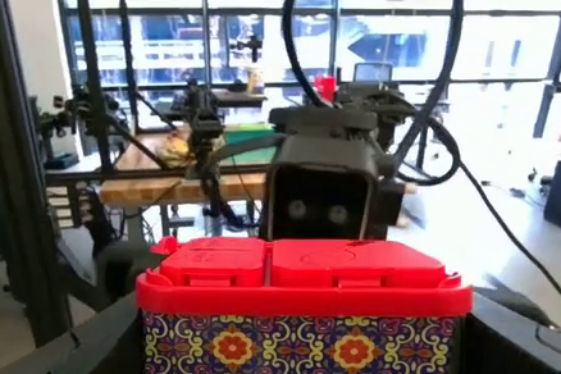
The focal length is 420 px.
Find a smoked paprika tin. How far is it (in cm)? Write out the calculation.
Pixel: (302, 328)
Opposite edges: (145, 349), (457, 349)
Size in pixels = 457 - 145 = 312 px
Actual size ≈ 5.8 cm
Depth = focal length × actual size / size in pixels = 420 × 5.8 / 312 = 7.8 cm
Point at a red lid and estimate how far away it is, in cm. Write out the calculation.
Pixel: (226, 276)
Opposite edges: (140, 275), (460, 280)
Size in pixels = √((460 - 140)² + (280 - 275)²) = 320 px
Actual size ≈ 6.1 cm
Depth = focal length × actual size / size in pixels = 420 × 6.1 / 320 = 8.0 cm
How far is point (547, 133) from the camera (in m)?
4.095
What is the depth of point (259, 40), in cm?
326.1
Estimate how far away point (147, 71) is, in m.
3.626
